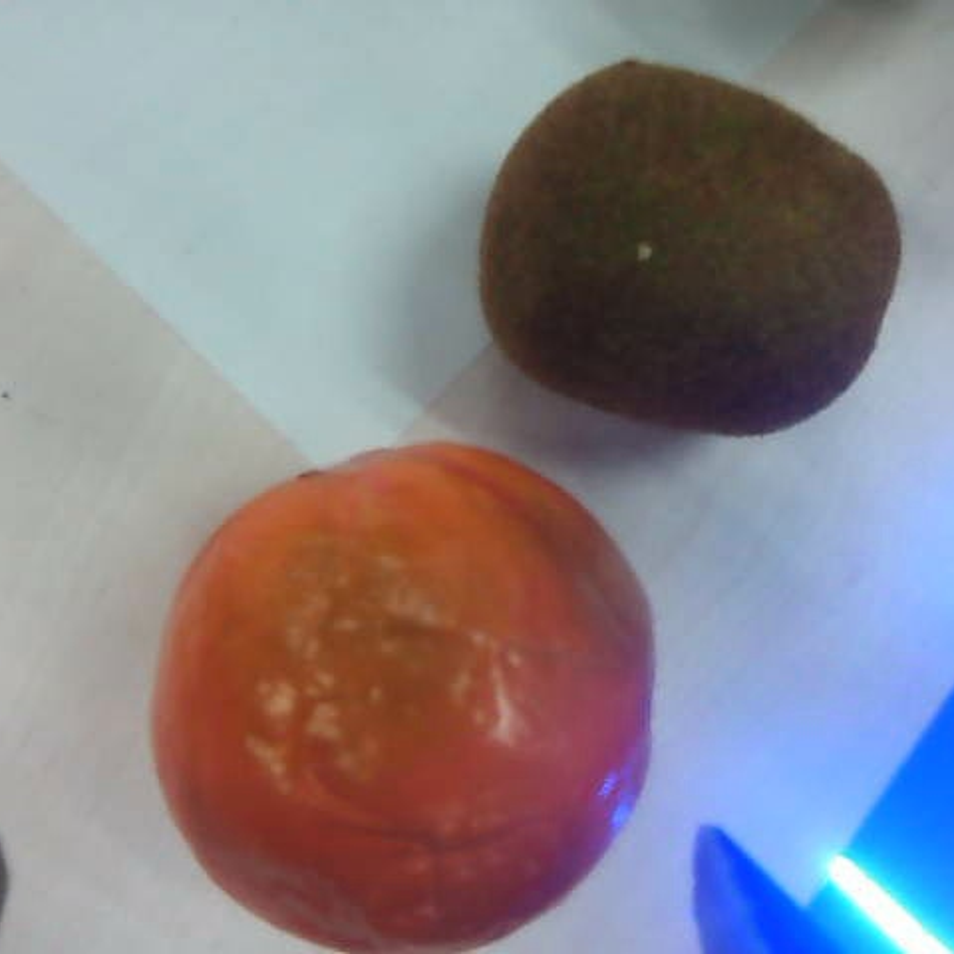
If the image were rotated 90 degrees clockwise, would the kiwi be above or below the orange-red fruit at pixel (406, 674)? Below
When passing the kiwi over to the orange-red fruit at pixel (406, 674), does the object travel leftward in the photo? Yes
